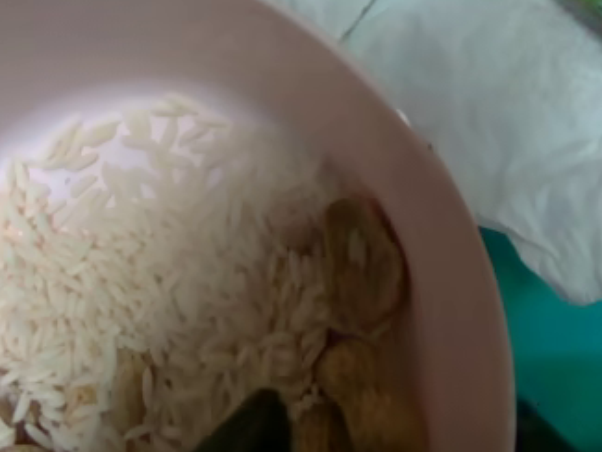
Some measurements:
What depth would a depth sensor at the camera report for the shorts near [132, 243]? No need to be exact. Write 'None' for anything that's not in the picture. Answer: None
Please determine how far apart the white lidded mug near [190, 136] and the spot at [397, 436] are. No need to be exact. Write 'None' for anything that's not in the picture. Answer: None
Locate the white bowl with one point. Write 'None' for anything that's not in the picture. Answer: [169, 78]
